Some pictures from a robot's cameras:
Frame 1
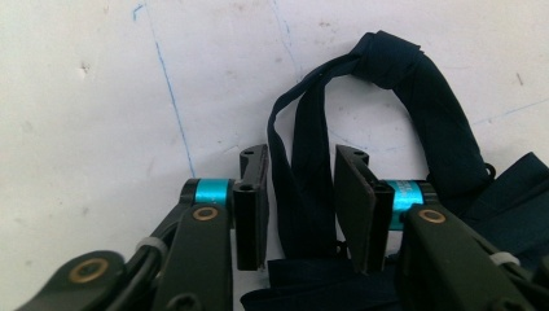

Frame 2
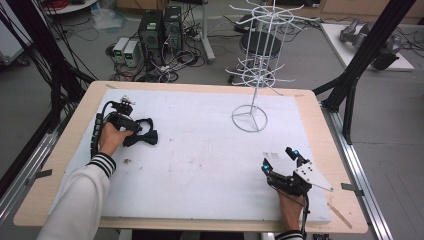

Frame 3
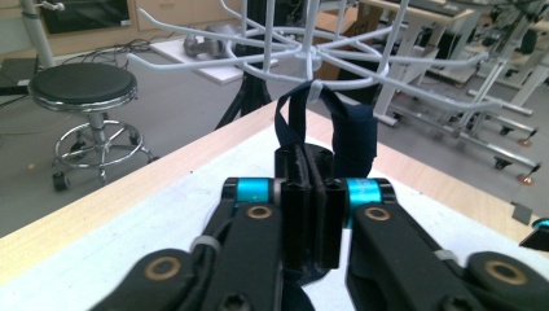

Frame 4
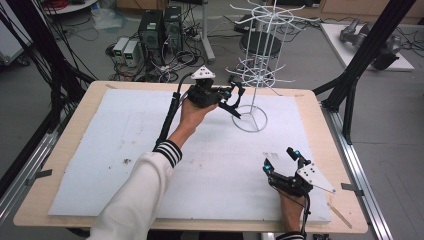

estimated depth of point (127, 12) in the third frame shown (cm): 222.8
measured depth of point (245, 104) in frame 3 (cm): 132.2
